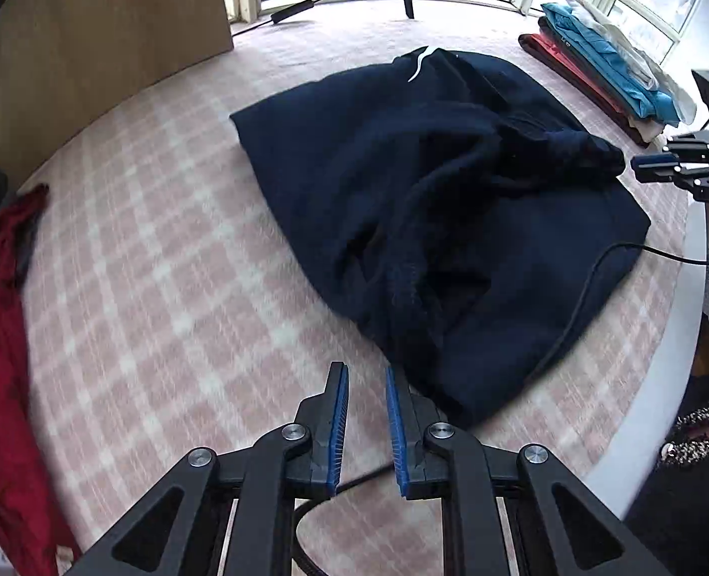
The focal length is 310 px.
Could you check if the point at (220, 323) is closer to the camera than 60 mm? No.
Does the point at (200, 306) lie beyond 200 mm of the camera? No.
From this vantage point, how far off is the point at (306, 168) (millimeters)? 173 mm.
